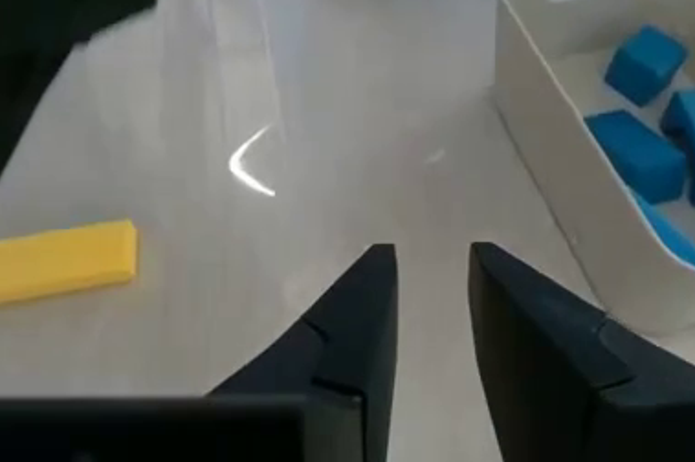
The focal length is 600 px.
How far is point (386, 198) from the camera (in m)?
0.32
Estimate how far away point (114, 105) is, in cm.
36.2
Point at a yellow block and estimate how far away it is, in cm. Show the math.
Position in the image: (48, 263)
Opposite edges: (29, 234), (40, 296)
Span in the image = √((40 - 29)² + (296 - 234)²) = 63 px
Physical span ≈ 3.1 cm
Distance = focal length · physical span / span in the image = 600 · 3.1 / 63 = 29.5 cm
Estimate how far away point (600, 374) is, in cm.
6.3
